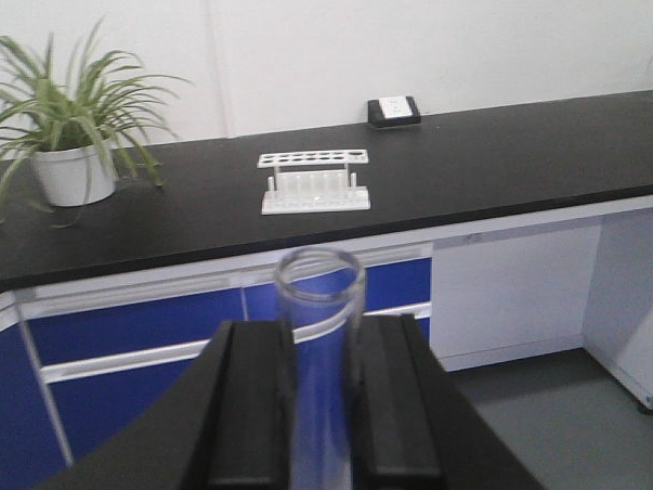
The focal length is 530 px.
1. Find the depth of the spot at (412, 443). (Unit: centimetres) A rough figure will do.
8
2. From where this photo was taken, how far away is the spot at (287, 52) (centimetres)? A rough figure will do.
149
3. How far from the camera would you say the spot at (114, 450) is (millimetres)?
72
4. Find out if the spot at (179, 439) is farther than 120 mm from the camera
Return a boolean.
false
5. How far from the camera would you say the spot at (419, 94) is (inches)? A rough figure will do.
65
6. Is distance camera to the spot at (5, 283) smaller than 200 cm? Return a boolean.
true
